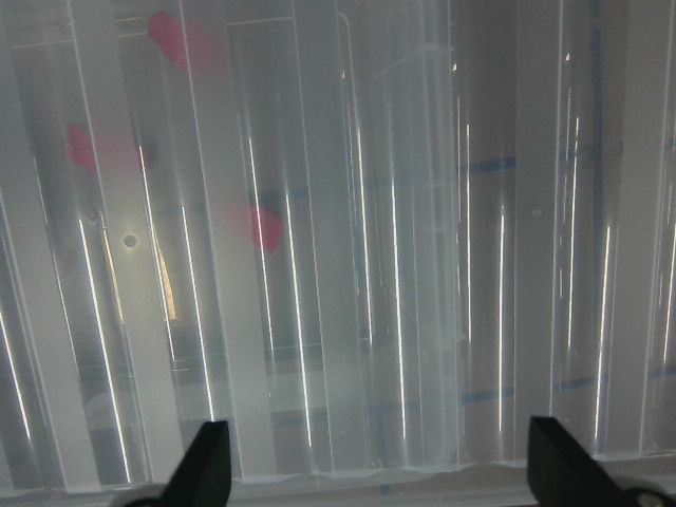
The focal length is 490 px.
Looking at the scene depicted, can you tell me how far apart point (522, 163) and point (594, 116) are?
7.9 centimetres

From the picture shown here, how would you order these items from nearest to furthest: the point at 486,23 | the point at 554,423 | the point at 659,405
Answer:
the point at 554,423
the point at 486,23
the point at 659,405

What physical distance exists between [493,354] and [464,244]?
12.4 centimetres

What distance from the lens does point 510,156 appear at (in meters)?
0.468

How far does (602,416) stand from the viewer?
53.2cm

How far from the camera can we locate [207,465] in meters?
0.123

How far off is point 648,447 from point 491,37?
18.60 inches

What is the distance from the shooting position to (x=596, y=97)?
1.502 feet

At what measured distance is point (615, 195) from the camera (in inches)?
18.83

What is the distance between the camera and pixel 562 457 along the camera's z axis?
12.2 centimetres

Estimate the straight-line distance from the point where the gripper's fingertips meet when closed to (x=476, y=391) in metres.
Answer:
0.394

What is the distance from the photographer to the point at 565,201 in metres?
0.479

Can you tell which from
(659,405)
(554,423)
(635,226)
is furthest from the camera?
(659,405)

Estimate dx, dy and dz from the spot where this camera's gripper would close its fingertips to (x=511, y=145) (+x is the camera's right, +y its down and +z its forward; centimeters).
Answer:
(14.9, -16.0, 30.6)

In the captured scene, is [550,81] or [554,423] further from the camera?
[550,81]

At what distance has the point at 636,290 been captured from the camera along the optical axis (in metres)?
0.501

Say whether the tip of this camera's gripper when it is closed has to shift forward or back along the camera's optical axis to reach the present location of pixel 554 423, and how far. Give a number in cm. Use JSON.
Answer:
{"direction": "back", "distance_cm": 2.1}

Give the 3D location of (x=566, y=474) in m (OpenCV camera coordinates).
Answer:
(0.055, 0.056, 0.120)

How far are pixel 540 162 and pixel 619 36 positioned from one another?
0.430 ft

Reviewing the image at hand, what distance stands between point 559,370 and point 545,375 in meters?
0.015

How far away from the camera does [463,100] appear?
456mm

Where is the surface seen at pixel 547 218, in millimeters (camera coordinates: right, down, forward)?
(201, -32, 482)

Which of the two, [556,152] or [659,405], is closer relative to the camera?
[556,152]

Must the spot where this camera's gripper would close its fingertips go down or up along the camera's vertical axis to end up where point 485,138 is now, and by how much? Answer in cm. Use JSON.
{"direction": "up", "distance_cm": 16.6}

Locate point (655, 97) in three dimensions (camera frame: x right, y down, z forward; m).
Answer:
(0.294, -0.144, 0.459)

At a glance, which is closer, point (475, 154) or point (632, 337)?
point (475, 154)

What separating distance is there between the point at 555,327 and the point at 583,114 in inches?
8.45
